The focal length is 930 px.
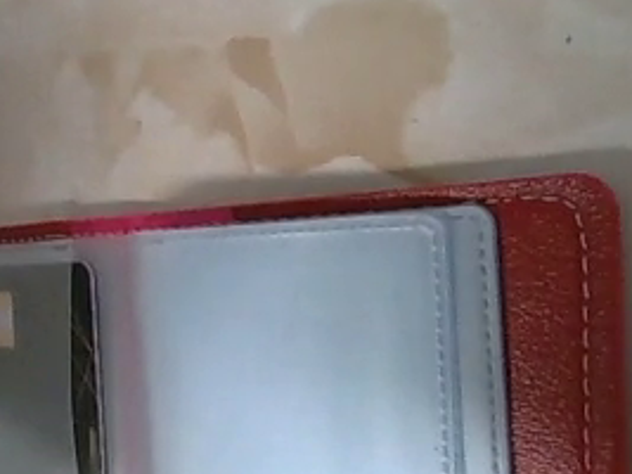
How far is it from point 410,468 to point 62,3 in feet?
0.359

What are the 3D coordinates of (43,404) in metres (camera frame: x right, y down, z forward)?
(-0.053, 0.033, 0.176)

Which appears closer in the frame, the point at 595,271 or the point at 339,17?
the point at 595,271

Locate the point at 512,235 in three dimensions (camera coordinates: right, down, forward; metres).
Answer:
(0.025, 0.000, 0.125)

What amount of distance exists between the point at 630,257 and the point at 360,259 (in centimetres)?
3.6

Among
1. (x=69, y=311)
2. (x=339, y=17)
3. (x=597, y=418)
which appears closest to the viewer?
(x=597, y=418)

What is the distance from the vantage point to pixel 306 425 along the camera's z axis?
139mm

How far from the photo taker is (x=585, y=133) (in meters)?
0.122

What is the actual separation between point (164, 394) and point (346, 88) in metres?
0.061

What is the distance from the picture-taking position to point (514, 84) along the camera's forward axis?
12.7 centimetres

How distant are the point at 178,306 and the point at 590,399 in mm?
70

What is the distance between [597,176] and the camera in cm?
12.1

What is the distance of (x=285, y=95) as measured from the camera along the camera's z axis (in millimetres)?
148

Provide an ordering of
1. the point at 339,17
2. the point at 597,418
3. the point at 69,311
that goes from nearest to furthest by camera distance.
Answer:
the point at 597,418, the point at 339,17, the point at 69,311

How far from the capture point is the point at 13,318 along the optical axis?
0.181 metres

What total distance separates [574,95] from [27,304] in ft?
0.356

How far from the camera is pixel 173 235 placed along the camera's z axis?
160 mm

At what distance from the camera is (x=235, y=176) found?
15.4 centimetres

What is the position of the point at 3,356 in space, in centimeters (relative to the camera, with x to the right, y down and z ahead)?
(-6.4, 2.4, 18.3)

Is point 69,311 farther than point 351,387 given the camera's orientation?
Yes

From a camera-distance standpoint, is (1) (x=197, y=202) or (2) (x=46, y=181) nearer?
(1) (x=197, y=202)

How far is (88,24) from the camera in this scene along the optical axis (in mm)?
174
